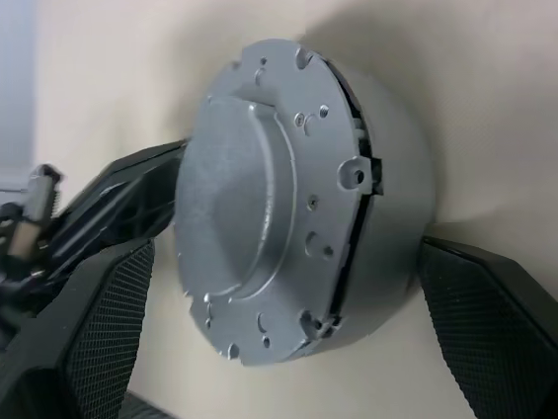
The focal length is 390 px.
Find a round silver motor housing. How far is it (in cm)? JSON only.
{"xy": [306, 193], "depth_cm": 8.8}
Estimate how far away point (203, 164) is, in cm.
12.2
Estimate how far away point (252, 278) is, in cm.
10.0
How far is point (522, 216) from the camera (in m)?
0.088
